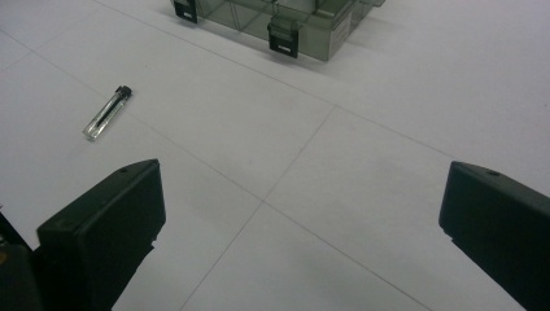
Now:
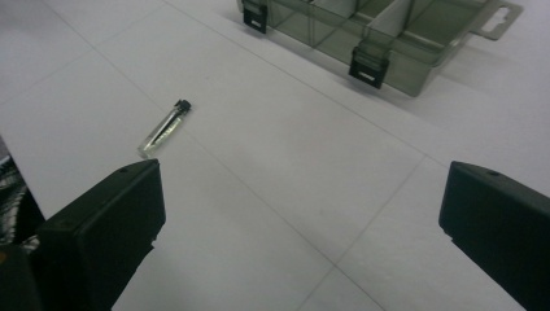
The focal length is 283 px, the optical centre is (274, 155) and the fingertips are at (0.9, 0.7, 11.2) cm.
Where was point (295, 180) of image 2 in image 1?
[227, 140]
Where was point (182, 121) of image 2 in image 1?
[125, 105]
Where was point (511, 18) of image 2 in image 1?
out of view
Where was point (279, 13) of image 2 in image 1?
[207, 3]
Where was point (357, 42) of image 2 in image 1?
[270, 18]
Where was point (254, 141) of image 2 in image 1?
[191, 114]
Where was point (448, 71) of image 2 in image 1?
[353, 39]
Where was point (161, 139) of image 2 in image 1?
[105, 121]
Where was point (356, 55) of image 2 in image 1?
[271, 30]
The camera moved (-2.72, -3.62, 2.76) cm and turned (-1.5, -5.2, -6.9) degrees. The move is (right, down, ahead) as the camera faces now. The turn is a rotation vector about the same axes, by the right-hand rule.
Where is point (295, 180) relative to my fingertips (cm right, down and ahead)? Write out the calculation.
In image 1: (227, 140)
Lens distortion: small
With the camera's turn undone = (227, 140) rotated by (1.5, 5.2, 6.9) degrees = (256, 129)
Parallax in y = 129 − 180 = -51 px
Pixels from centre = 129 − 155 = -26 px
Depth = (focal length × move down − pixels from centre × move ahead) ÷ parallax = (283 × (-3.62) − (-26) × 2.76) ÷ (-51) = (-1024.46 − (-71.76)) ÷ (-51) = -952.7 ÷ (-51) = 18.7 cm
Right of the camera = (x − centre x) × depth ÷ focal length = (295 − 274) × 18.7 ÷ 283 = 1.4 cm
Down from the camera = (y − centre y) × depth ÷ focal length = (180 − 155) × 18.7 ÷ 283 = 1.7 cm
From the fingertips = (right, down, depth) − fingertips = (1.4, 1.7, 18.7) − (0.9, 0.7, 11.2) = (0.5, 1.0, 7.5) cm
Would the fingertips close on that exact spot? no
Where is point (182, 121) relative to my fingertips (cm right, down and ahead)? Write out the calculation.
In image 1: (125, 105)
Lens distortion: small
With the camera's turn undone = (125, 105) rotated by (1.5, 5.2, 6.9) degrees = (163, 84)
Parallax in y = 84 − 121 = -37 px
Pixels from centre = 84 − 155 = -71 px
Depth = (focal length × move down − pixels from centre × move ahead) ÷ parallax = (283 × (-3.62) − (-71) × 2.76) ÷ (-37) = (-1024.46 − (-195.96)) ÷ (-37) = -828.5 ÷ (-37) = 22.4 cm
Right of the camera = (x − centre x) × depth ÷ focal length = (182 − 274) × 22.4 ÷ 283 = -7.3 cm
Down from the camera = (y − centre y) × depth ÷ focal length = (121 − 155) × 22.4 ÷ 283 = -2.7 cm
From the fingertips = (right, down, depth) − fingertips = (-7.3, -2.7, 22.4) − (0.9, 0.7, 11.2) = (-8.2, -3.4, 11.2) cm
Would the fingertips close on that exact spot? no
